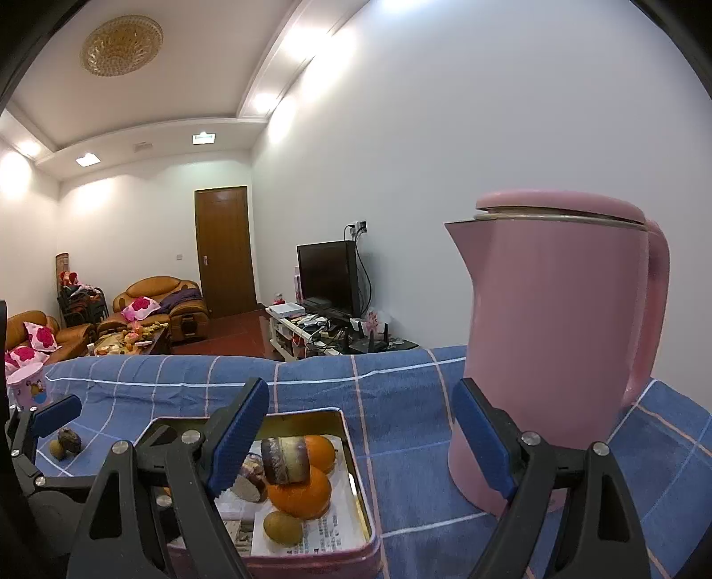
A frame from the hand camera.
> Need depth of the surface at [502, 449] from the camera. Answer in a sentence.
The estimated depth of the surface at [502, 449] from the camera is 0.2 ft.
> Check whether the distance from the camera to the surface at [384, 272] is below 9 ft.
Yes.
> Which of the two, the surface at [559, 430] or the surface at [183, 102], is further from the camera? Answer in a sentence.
Of the surface at [559, 430] and the surface at [183, 102], the one with the larger depth is the surface at [183, 102].
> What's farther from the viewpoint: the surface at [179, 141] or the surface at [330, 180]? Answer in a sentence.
As for the surface at [179, 141] and the surface at [330, 180], the farther away is the surface at [179, 141].
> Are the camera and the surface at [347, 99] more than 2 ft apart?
Yes.
